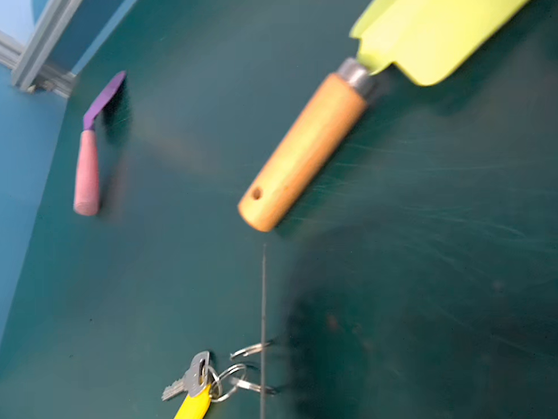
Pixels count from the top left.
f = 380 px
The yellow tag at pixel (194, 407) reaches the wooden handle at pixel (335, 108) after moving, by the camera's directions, 7.1 centimetres right, 14.3 centimetres up and 4.1 centimetres back.
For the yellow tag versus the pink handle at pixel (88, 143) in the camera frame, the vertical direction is down.
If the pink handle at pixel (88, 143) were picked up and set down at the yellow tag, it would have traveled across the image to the right.
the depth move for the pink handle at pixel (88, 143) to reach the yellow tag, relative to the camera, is closer
